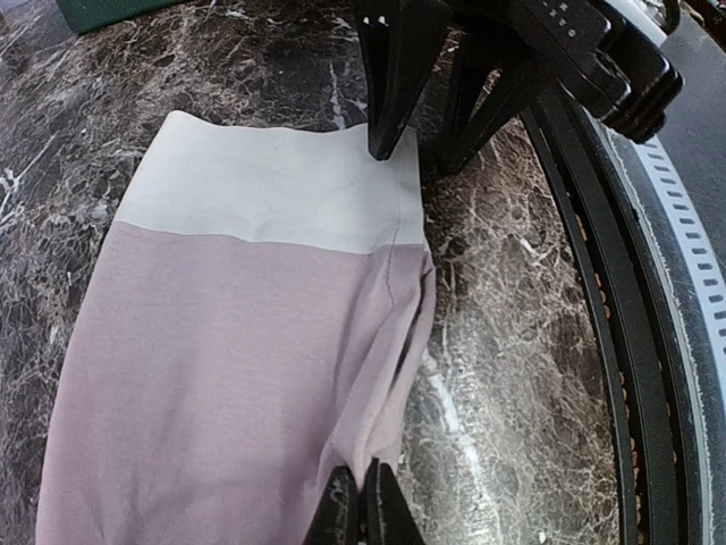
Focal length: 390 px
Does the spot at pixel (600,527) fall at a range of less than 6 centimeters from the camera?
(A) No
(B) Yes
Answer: (A)
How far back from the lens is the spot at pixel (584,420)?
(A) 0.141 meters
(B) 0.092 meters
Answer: (A)
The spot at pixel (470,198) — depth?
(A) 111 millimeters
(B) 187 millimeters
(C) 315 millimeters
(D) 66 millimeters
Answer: (B)
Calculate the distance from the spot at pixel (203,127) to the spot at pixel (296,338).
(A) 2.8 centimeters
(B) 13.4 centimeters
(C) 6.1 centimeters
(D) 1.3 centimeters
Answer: (B)
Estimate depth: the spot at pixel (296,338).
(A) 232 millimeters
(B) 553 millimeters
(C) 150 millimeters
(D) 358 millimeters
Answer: (C)
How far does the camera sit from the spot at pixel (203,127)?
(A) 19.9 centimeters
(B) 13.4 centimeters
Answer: (A)
